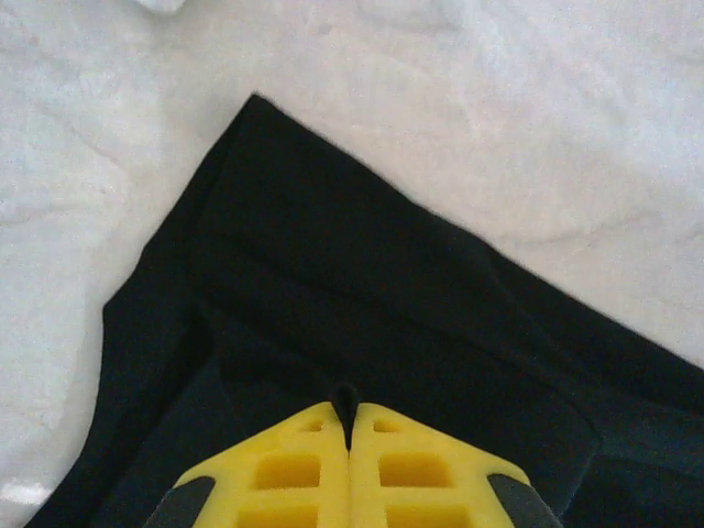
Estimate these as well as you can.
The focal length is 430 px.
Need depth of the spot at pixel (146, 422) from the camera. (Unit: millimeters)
199 mm

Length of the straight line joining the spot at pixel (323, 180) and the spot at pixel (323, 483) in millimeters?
183 mm

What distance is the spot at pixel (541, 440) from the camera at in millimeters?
247 mm

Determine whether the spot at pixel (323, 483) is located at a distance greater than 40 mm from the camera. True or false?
true

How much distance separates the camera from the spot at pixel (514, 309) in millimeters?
262 mm

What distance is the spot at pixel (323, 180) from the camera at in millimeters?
228 mm

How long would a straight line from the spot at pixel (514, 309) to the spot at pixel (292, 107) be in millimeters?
174 mm

